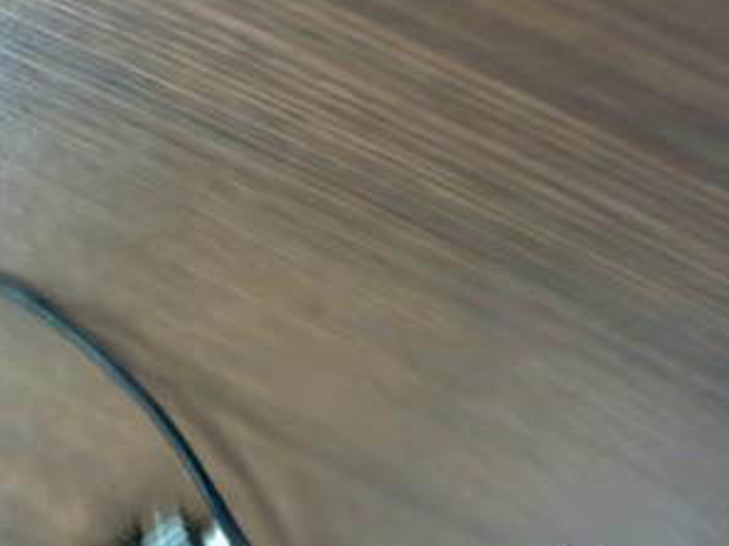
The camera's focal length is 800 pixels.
depth from camera for pixel (13, 104)
Report lengths in inches. -> 7.3 in.
What's the depth of pixel (570, 269) in this frame? Report lengths in inches. -> 8.0 in.
Quick one: depth of pixel (412, 151)? Report lengths in inches. -> 7.8 in.
Judging from the image, how far is pixel (570, 269) from pixel (13, 104)? Report lengths in inches. -> 5.5 in.
What is the Euclidean distance between pixel (488, 537) and pixel (646, 485)? Report lengths in inches. -> 1.5 in.
Find the distance between pixel (488, 537) and the camera. Report lengths in inches. -> 8.1 in.
Camera-to-pixel (368, 276) range? Report lengths in inches. -> 7.8 in.
What's the spatial distance between pixel (368, 276) and pixel (304, 470)? Report lengths in inches. -> 2.0 in.
